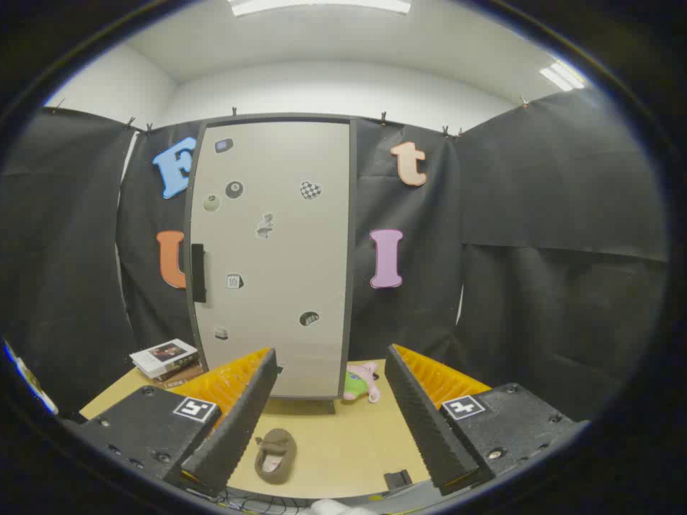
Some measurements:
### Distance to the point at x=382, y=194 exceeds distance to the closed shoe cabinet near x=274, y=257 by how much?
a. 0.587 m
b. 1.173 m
a.

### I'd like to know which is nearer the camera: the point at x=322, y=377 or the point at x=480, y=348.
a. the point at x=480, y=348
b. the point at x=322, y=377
b.

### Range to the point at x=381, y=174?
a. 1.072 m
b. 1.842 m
a.

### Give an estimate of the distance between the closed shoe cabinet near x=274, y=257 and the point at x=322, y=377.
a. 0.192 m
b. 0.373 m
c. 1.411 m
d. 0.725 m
b.

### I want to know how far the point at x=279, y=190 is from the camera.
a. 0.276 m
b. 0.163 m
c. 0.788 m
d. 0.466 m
d.

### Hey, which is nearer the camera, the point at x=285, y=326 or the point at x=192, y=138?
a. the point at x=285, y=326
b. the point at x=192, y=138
a.

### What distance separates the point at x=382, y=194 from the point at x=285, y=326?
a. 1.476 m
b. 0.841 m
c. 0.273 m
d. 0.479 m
b.

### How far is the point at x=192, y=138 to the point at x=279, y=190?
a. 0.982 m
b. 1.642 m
a.

